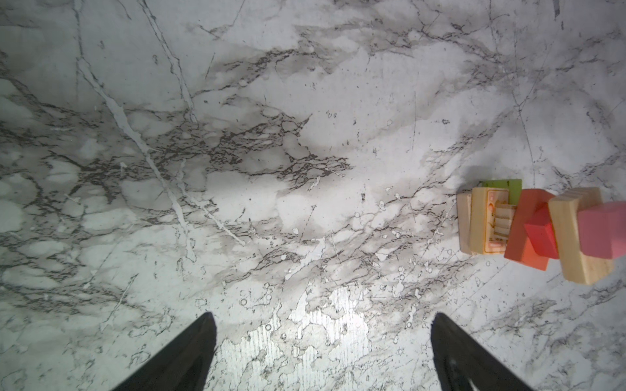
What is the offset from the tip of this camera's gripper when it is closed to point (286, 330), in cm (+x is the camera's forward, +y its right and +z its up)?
(10.1, -3.2, -5.8)

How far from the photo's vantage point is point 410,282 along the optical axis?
22.3cm

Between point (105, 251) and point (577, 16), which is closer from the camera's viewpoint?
point (105, 251)

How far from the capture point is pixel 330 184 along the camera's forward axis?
0.658ft

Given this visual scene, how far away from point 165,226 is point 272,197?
0.277ft

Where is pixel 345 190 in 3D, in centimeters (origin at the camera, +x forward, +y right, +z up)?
(20.4, 2.2, 0.8)

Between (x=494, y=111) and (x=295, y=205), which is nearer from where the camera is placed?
(x=295, y=205)

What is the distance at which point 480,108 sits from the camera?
235 millimetres

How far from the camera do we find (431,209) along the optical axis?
22.5cm

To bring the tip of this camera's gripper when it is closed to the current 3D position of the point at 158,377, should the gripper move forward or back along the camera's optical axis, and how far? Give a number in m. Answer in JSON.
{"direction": "back", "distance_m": 0.030}

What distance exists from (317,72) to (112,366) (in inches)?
10.79

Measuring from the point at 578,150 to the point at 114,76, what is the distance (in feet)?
1.59

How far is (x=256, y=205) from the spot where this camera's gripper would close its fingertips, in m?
0.12

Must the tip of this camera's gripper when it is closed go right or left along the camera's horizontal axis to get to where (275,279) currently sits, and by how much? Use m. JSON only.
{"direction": "left", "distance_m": 0.040}

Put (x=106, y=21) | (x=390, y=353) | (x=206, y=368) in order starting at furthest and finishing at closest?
(x=390, y=353) → (x=106, y=21) → (x=206, y=368)

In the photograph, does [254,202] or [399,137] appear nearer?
[254,202]

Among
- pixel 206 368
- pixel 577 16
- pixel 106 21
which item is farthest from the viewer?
pixel 577 16

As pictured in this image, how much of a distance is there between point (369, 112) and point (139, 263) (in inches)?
8.91

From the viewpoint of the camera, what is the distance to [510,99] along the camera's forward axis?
0.24 m

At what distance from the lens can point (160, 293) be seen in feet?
0.56

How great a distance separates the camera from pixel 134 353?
0.555 feet

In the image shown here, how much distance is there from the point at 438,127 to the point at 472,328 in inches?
8.23

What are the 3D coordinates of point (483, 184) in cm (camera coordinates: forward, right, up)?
(23.8, 17.5, 1.7)

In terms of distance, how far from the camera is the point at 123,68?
0.16 meters

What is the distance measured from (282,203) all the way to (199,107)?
97 mm

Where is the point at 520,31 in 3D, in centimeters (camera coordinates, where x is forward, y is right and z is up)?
(24.4, 22.1, 17.8)

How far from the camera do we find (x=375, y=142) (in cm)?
20.9
